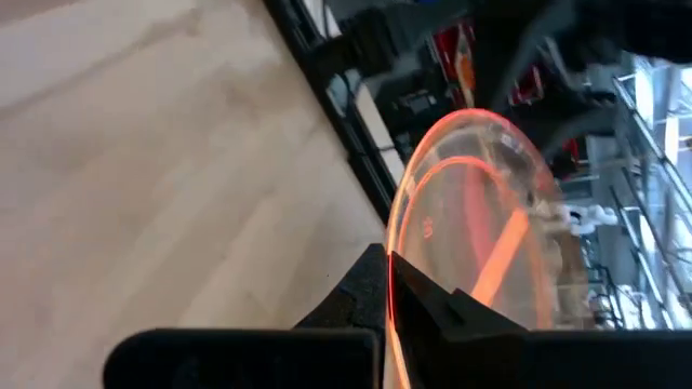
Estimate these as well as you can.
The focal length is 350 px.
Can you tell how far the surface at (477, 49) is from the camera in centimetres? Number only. 21.6
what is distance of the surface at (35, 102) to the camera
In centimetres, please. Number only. 23.1
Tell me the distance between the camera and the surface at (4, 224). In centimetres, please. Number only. 20.8
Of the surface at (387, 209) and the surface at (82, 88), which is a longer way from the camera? surface at (387, 209)
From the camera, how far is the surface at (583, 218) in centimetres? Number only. 305.7
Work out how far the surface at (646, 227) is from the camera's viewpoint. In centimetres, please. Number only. 429.5
